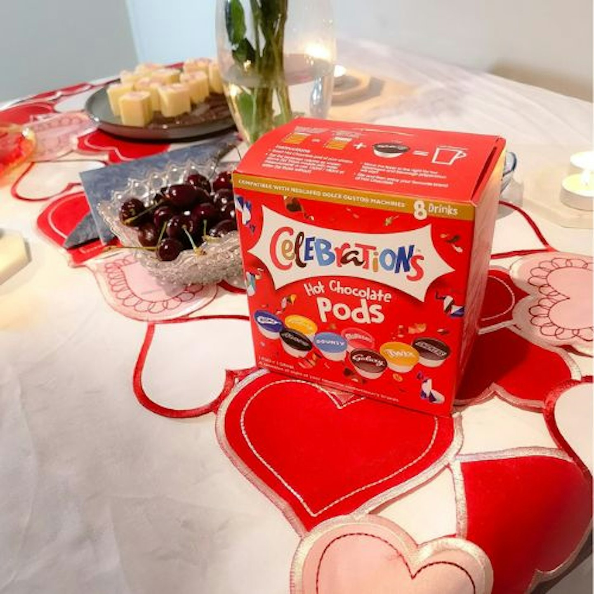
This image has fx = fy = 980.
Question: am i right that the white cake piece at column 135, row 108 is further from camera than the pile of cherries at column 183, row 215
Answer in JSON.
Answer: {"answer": true}

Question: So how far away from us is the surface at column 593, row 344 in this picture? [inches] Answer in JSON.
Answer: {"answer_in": 28.2}

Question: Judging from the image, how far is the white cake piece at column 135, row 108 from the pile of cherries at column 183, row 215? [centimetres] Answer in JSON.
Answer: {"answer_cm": 29.3}

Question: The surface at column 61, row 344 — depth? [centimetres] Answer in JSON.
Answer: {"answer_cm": 75.2}

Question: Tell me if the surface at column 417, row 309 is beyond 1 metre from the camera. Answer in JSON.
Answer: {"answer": false}

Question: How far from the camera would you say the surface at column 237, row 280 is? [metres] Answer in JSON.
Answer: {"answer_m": 0.803}

